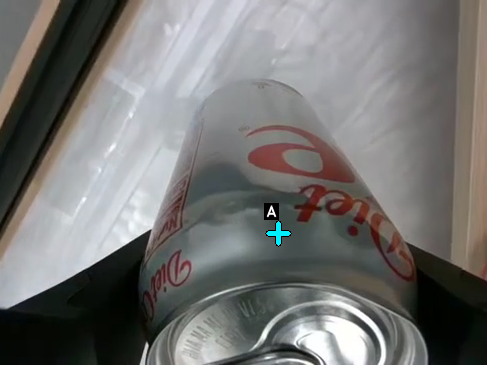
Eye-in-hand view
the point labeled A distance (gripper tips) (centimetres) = 4.8
